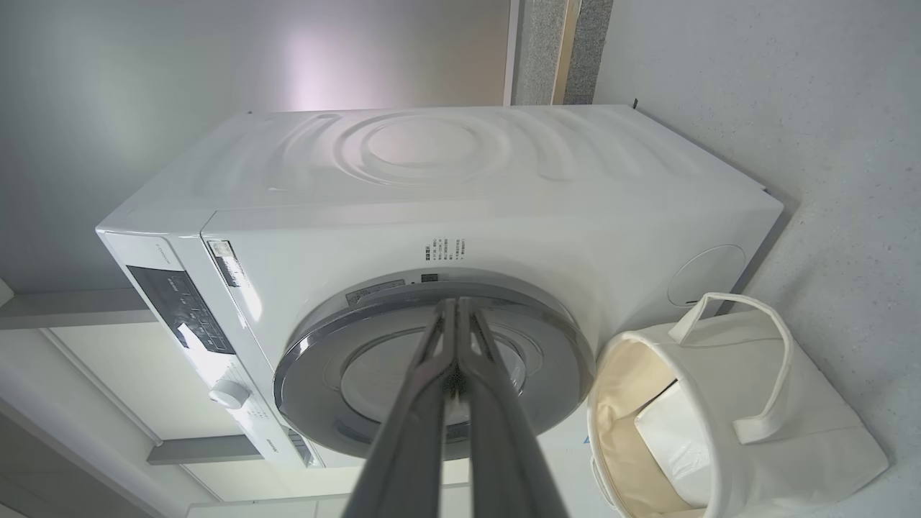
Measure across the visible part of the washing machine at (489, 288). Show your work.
True size ≈ 81.9 cm
Edge pixels: (136, 288), (732, 288)
Size in the image = 732 - 136 = 596 px
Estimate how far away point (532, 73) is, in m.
1.032
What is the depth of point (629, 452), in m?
0.593
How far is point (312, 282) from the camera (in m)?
0.437
